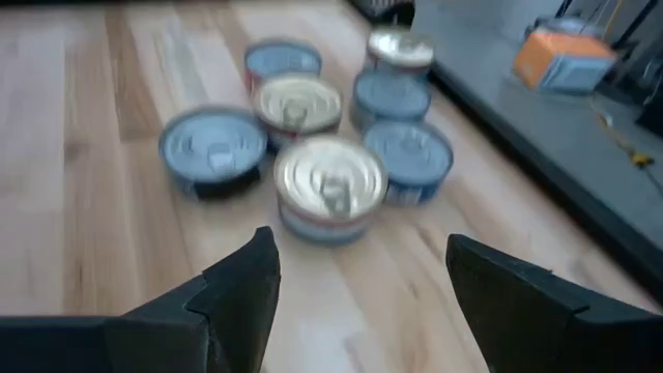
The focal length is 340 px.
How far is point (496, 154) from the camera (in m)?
0.362
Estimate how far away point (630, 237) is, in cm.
29.0
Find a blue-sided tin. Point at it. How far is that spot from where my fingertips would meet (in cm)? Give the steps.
Where the fingertips would meet: at (368, 244), depth ~ 10.9 cm
Blue-sided tin: at (212, 140), depth ~ 27.8 cm
Ahead = object depth - fingertip depth = 27.8 - 10.9 = 16.9 cm
Right of the fingertips ~ -11.3 cm
Down from the fingertips ~ -5.8 cm
Straight-line distance = sqrt(ahead**2 + right**2 + down**2) = sqrt(16.9**2 + (-11.3)**2 + (-5.8)**2) = 21.1 cm
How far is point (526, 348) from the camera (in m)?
0.069
